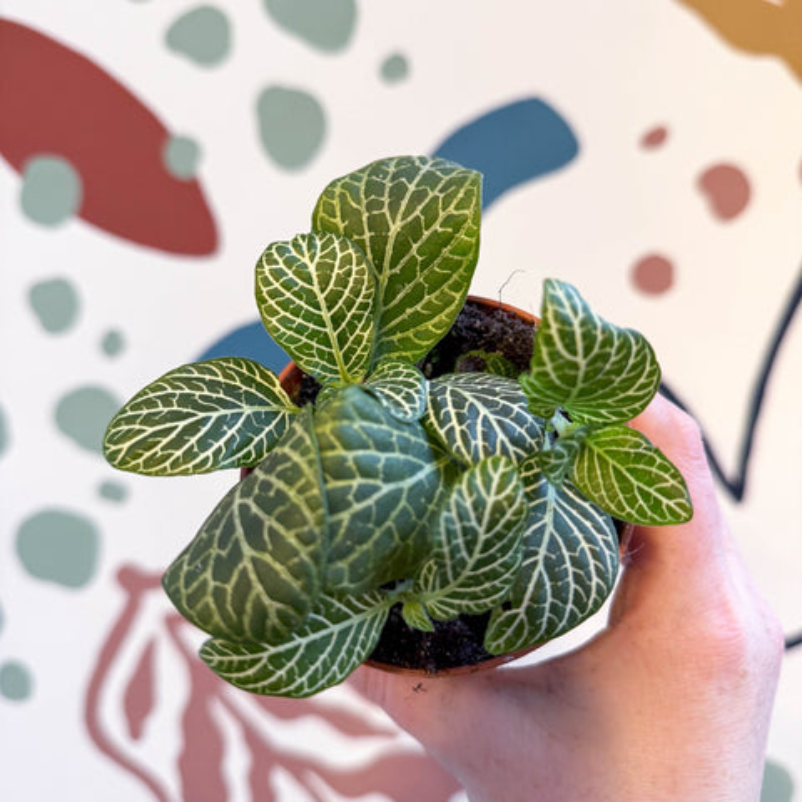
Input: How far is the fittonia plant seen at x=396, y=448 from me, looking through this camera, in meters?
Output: 0.238
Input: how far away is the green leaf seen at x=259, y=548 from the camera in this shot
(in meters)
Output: 0.232
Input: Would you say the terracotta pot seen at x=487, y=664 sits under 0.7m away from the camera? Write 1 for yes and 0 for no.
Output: 1
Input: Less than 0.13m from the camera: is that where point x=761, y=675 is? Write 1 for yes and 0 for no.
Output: 0
